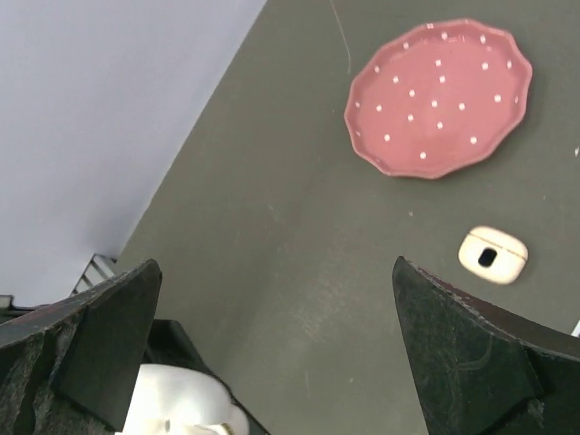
range to the point at (397, 371) (centimeters) ... 38.4
the point at (437, 211) camera distance (centimeters) ... 41.2
farthest of the point at (514, 131) and the point at (218, 305) ... point at (218, 305)
the point at (429, 313) depth from viewpoint (centimeters) ... 11.4
